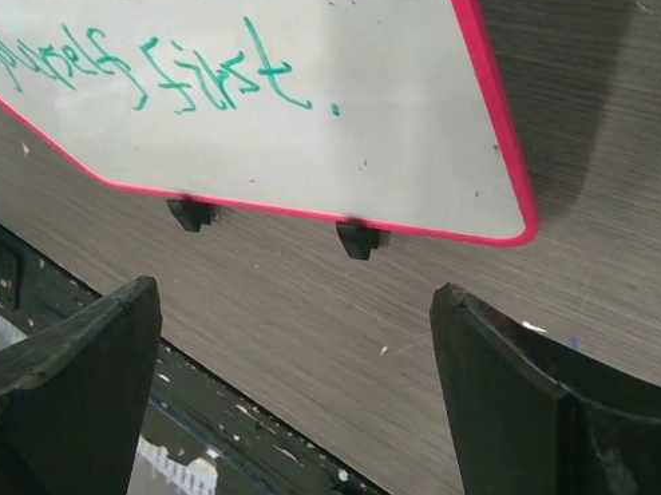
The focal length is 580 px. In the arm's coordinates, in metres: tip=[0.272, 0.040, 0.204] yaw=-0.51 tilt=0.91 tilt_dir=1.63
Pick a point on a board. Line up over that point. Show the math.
Board: pixel (232, 44)
Spot straight below the gripper: (480, 225)
Gap right in the image ≈ -0.074 m
Gap up in the image ≈ 0.077 m
Image right, in the arm's axes = (cos(yaw), sin(yaw)) = (cos(-0.51), sin(-0.51)) = (0.873, -0.488)
Image up, in the arm's axes = (-sin(yaw), cos(yaw)) = (0.488, 0.873)
Move = gap right × image right + gap up × image up = -0.074 × (0.873, -0.488) + 0.077 × (0.488, 0.873) = (-0.027, 0.103) m
New position = tip + move = (0.272, 0.040) + (-0.027, 0.103) = (0.245, 0.143) m
Length of the move = √((-0.027)² + 0.103²) = 0.106 m
Already lined up (within 0.02 m)? 0.106 ≥ 0.02, so no
